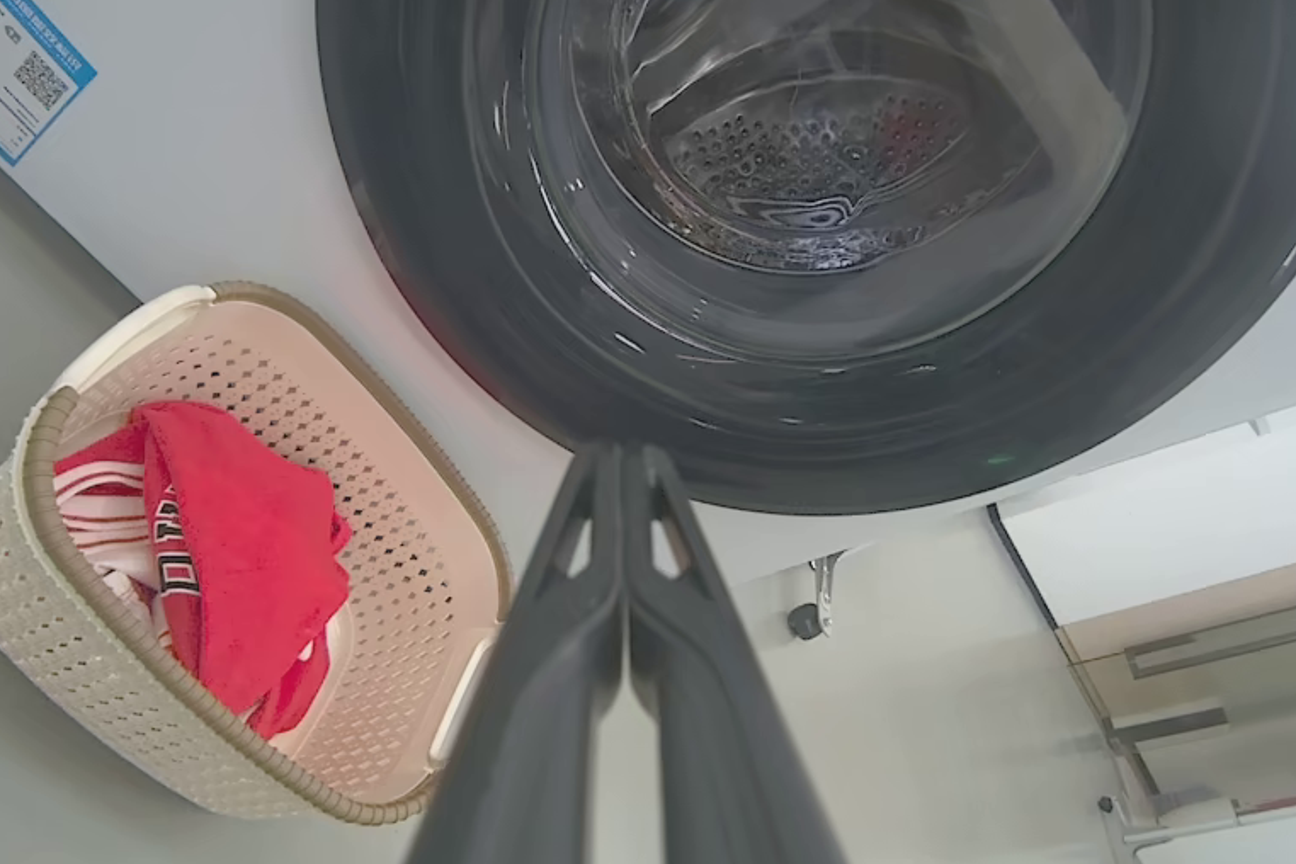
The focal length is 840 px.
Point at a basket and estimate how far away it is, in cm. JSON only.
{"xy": [225, 344], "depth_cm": 48.0}
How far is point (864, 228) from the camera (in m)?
0.451
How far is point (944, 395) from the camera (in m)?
0.423
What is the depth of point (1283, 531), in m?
3.051
